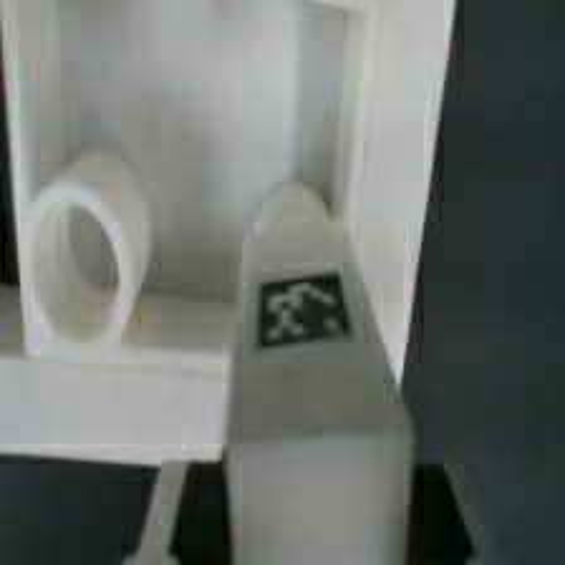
Could you estimate how far the spot at pixel <344, 87> is from the camera in centimeters? It's roughly 13.8 cm from the lens.
What is the depth value of the spot at pixel <425, 374> in centimeters? Close to 17.1 cm.
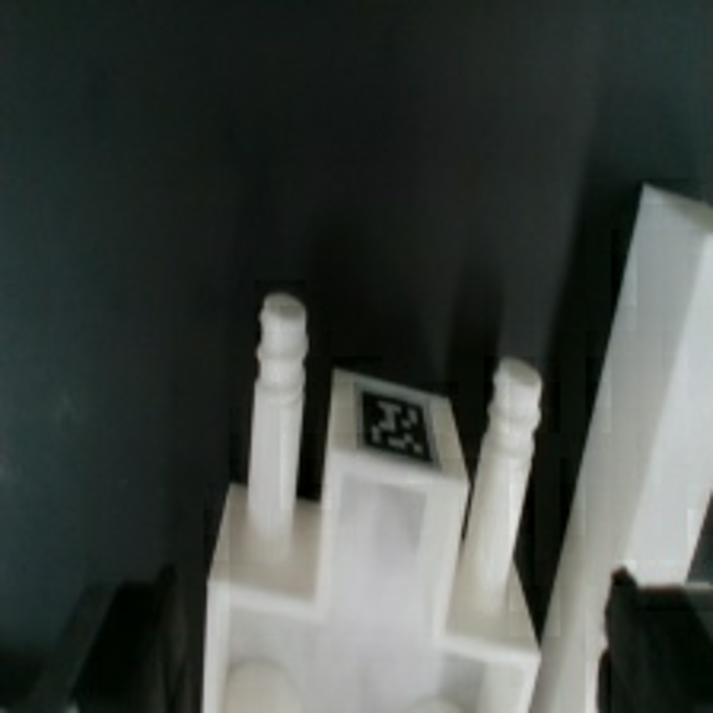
Could you estimate how far the spot at pixel <313, 418> is from the camera in centimeters? It's roughly 16.7 cm from the lens.
What is the depth value of the spot at pixel <568, 262> in centimeters? Close to 15.8 cm.
